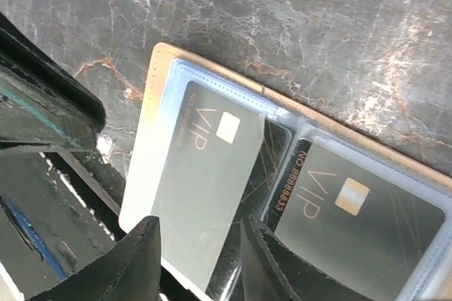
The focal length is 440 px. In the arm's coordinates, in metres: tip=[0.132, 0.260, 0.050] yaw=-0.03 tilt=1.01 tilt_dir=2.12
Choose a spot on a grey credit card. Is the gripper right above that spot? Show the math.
Grey credit card: pixel (355, 223)
Spot straight below the gripper: (266, 208)
Gap right in the image: about 0.040 m
Gap up in the image: about 0.000 m
Image right, in the arm's axes = (cos(yaw), sin(yaw)) = (cos(-0.03), sin(-0.03)) = (1.000, -0.030)
Image up, in the arm's axes = (-sin(yaw), cos(yaw)) = (0.030, 1.000)
Move = gap right * image right + gap up * image up = 0.040 * (1.000, -0.030) + 0.000 * (0.030, 1.000) = (0.040, -0.001) m
New position = tip + move = (0.132, 0.260) + (0.040, -0.001) = (0.172, 0.259) m
Distance to move = sqrt(0.040^2 + (-0.001)^2) = 0.040 m
Lined up (within 0.02 m)? 0.040 >= 0.02, so no
